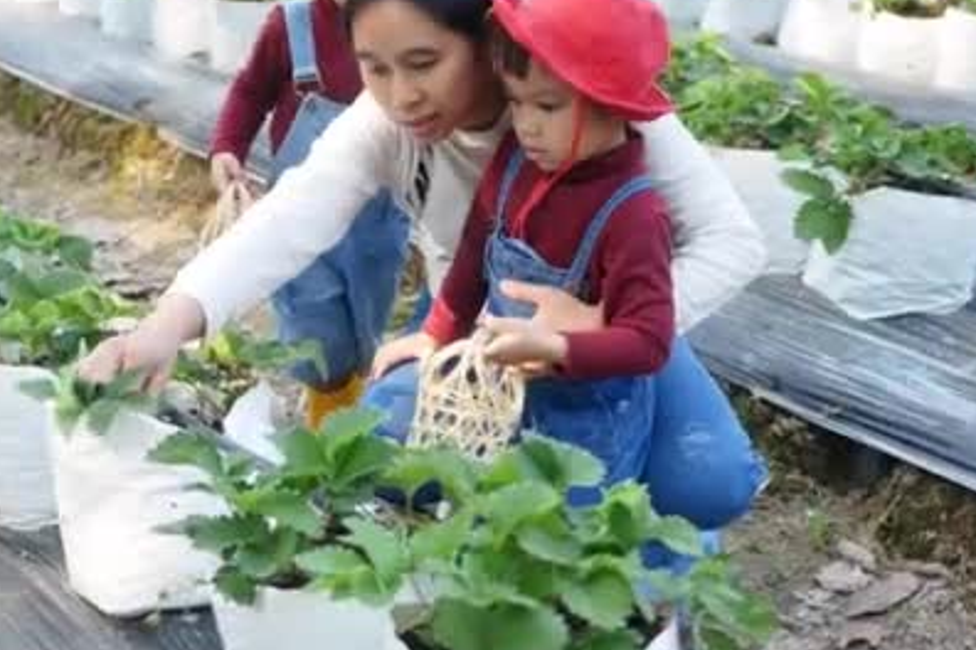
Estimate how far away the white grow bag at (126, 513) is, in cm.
295.1
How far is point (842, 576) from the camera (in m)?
3.646
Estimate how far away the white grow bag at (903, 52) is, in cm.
632.8
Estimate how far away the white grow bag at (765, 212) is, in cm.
464.5
